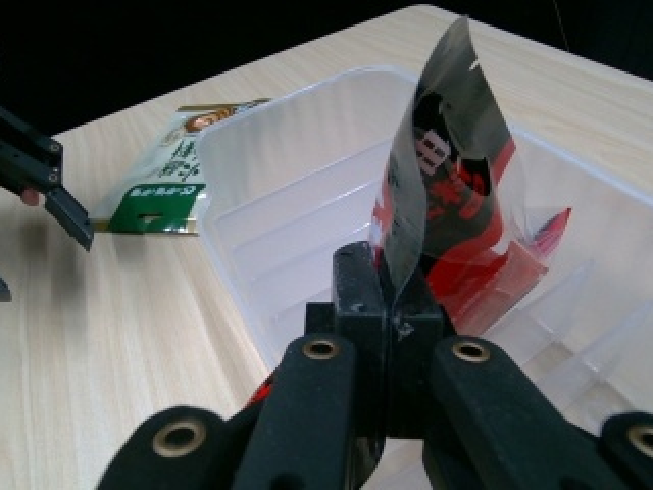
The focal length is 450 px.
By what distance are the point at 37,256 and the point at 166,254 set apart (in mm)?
110

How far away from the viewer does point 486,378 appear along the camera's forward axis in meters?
0.063

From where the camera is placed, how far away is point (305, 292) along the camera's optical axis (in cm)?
26.6

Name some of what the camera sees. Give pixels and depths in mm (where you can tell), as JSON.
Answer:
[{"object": "pouch", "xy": [449, 174]}, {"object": "bin", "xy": [282, 131], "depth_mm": 274}]

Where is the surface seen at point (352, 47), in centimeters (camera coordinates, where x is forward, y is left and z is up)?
(52.8, -3.0, 23.5)

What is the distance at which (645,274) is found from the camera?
0.167 meters

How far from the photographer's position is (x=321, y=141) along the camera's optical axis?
289 mm

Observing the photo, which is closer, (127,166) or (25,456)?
(25,456)

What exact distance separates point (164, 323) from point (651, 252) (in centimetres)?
25.0

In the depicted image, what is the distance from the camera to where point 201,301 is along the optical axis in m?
0.281

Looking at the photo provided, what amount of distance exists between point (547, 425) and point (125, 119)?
52.2 centimetres

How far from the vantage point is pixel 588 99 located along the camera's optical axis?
0.375 metres

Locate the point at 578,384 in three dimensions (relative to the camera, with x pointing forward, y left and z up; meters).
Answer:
(0.192, -0.110, -0.061)

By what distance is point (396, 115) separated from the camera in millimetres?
284

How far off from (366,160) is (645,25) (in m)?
1.214

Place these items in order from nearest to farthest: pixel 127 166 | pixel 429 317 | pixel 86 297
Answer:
pixel 429 317
pixel 86 297
pixel 127 166

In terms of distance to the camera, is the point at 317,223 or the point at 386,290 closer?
the point at 386,290

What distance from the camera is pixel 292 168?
0.288 meters
